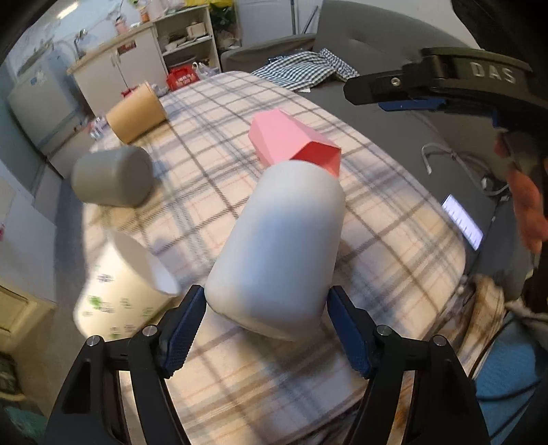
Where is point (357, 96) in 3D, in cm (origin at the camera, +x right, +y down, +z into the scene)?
(5.6, -8.4, 10.0)

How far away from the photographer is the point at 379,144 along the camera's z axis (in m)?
0.520

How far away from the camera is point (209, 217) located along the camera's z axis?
0.203m

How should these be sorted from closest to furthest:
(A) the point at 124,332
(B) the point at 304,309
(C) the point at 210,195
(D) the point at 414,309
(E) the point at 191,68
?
(B) the point at 304,309 < (A) the point at 124,332 < (D) the point at 414,309 < (C) the point at 210,195 < (E) the point at 191,68

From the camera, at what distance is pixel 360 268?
168 millimetres

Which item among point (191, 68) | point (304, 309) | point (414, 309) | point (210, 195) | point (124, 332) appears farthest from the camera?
point (191, 68)

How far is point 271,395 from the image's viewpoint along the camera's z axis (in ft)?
0.416

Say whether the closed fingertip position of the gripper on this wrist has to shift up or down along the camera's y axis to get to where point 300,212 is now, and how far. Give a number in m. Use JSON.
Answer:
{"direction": "up", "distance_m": 0.046}

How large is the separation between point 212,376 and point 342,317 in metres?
0.118

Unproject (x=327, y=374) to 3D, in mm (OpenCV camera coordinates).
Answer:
(47, 108, 131)

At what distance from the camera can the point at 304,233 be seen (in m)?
0.105

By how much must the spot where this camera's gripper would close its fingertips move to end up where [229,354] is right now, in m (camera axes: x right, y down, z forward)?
(-0.028, 0.059, 0.014)

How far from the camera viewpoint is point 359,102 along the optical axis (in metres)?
0.102

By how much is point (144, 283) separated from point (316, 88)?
2.968 ft

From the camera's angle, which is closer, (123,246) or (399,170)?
(123,246)

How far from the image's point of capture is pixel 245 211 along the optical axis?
121mm

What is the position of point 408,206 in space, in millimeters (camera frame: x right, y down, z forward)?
(156, -31, 192)

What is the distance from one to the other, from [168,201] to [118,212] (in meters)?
0.076

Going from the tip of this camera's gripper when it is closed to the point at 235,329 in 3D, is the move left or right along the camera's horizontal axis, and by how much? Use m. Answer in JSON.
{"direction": "left", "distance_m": 0.024}

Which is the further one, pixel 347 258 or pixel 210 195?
pixel 210 195

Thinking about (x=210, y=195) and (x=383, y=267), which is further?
(x=210, y=195)

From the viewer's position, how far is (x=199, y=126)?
11.10 inches

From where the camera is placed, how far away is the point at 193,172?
233 millimetres

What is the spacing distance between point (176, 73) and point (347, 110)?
4.703 ft

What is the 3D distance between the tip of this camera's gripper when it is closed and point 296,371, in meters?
0.074

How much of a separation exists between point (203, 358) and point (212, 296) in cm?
8.6

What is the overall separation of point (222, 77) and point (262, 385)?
0.544m
